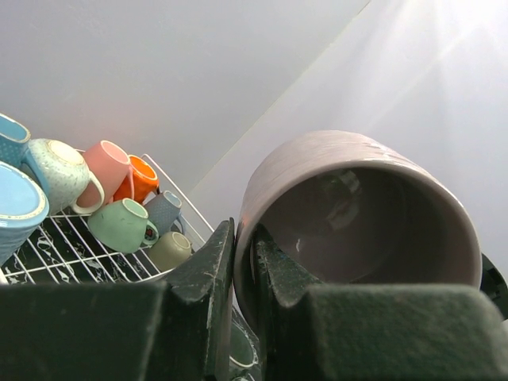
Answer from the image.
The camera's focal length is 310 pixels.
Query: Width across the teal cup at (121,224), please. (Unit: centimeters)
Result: 8.3 centimeters
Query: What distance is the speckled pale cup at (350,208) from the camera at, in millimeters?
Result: 180 millimeters
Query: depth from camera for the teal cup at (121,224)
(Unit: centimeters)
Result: 48.3 centimeters
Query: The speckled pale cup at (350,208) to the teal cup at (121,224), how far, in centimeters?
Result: 40.0 centimeters
